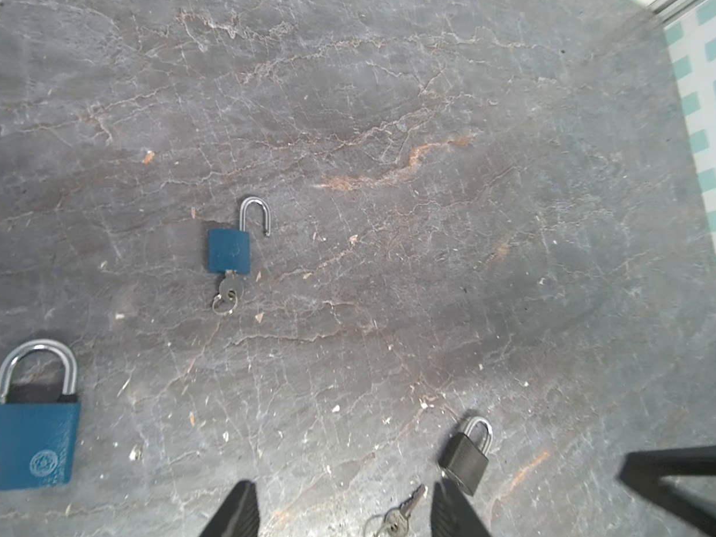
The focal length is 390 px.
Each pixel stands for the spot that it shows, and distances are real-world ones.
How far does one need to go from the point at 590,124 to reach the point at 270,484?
50.0 centimetres

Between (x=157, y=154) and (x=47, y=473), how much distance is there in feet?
0.549

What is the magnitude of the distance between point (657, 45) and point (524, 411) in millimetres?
601

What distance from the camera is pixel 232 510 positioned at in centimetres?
7.7

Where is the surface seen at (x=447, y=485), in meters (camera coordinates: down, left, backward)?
(0.047, -0.021, -0.089)

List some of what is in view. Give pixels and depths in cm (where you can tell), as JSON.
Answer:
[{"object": "key", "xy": [226, 293], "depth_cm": 23.1}, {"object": "small blue padlock", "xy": [228, 251], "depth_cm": 23.2}, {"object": "larger blue padlock", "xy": [23, 446], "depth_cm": 16.5}, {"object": "ring", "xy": [393, 524]}, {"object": "black padlock", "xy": [468, 458], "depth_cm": 28.0}]

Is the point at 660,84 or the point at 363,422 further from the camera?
the point at 660,84

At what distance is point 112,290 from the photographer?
0.207 metres

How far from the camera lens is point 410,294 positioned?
302 millimetres

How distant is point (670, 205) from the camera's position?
531 mm

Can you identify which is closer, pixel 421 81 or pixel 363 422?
pixel 363 422

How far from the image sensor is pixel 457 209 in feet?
1.132

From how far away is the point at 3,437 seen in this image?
0.163 meters

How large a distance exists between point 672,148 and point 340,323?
22.76 inches

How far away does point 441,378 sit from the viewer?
0.299 m

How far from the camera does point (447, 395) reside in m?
0.299

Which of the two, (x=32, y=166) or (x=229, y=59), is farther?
(x=229, y=59)

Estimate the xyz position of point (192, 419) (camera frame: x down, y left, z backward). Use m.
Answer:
(0.080, 0.094, -0.212)
